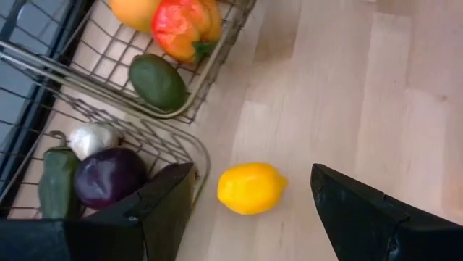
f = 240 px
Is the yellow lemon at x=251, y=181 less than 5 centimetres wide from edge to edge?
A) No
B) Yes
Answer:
A) No
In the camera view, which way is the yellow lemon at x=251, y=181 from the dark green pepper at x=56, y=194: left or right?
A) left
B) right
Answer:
B) right
